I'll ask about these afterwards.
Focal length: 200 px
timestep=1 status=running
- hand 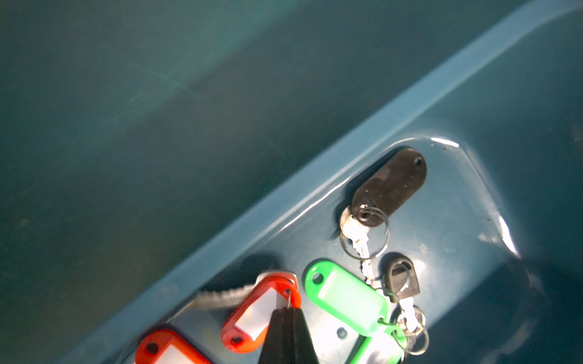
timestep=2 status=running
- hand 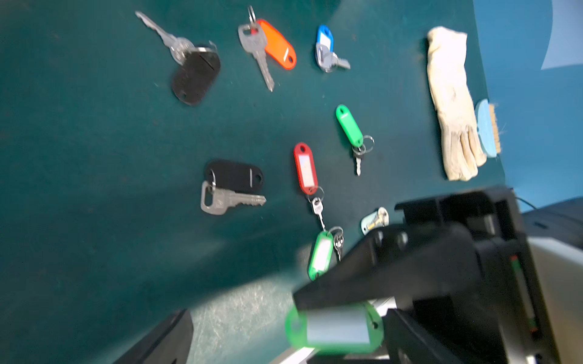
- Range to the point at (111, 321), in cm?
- Roughly 12.2 cm.
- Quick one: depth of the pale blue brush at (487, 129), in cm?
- Roughly 44.0 cm.
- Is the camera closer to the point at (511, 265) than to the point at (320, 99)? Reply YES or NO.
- YES.
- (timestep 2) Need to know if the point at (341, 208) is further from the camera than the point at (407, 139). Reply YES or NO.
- NO.
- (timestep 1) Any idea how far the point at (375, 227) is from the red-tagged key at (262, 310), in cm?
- Roughly 7.1 cm.
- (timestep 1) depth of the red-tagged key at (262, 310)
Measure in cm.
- Roughly 10.3 cm.
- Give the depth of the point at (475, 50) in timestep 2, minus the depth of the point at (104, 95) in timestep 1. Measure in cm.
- 36.0 cm.
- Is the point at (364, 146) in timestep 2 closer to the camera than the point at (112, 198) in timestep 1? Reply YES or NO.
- NO.
